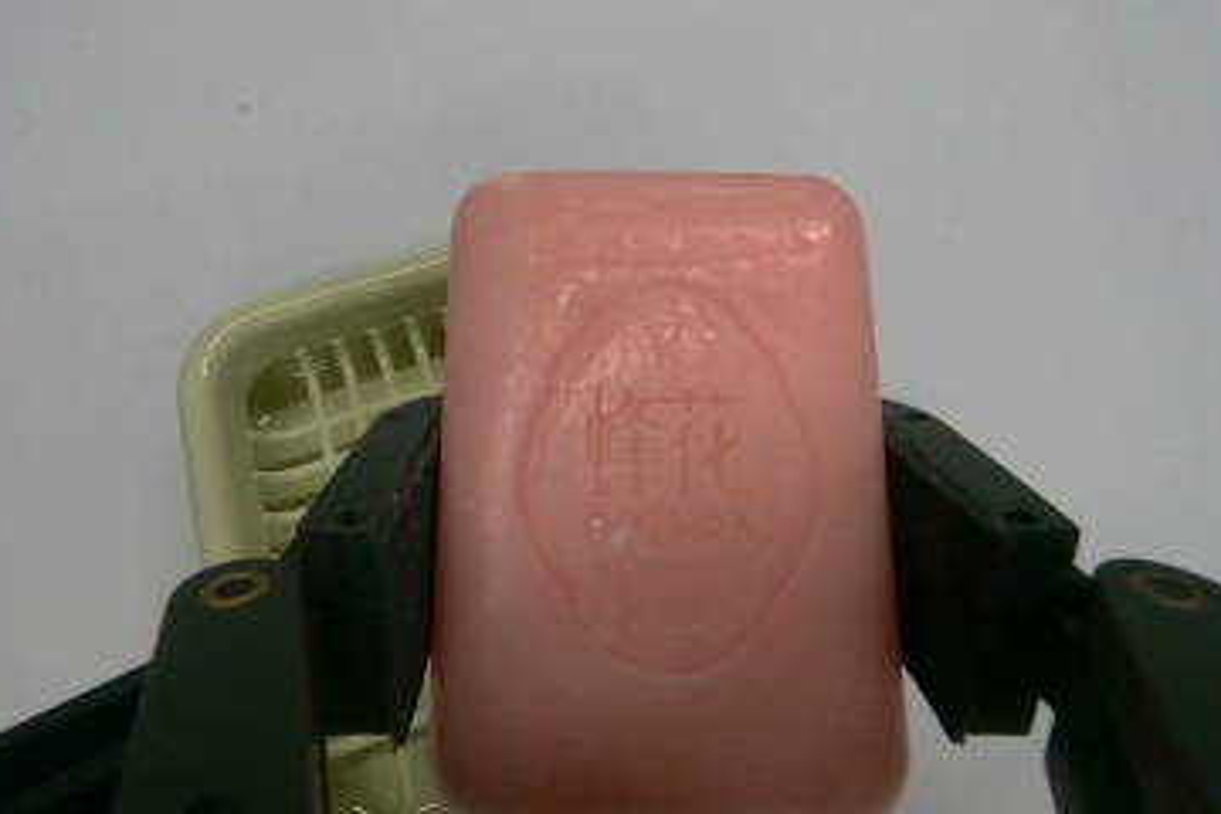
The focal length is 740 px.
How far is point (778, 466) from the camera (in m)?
0.076
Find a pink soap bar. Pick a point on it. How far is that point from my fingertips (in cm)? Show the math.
Where the fingertips would meet: pixel (632, 456), depth ≈ 11.4 cm
Pink soap bar: pixel (666, 639), depth ≈ 7.4 cm
Ahead = object depth - fingertip depth = 7.4 - 11.4 = -4.0 cm
Right of the fingertips ≈ 0.0 cm
Down from the fingertips ≈ 1.6 cm
Total distance = √(ahead² + right² + down²) = √((-4.0)² + 0.0² + 1.6²) = 4.3 cm
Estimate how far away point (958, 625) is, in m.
0.073
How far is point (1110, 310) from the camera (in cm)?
19.9
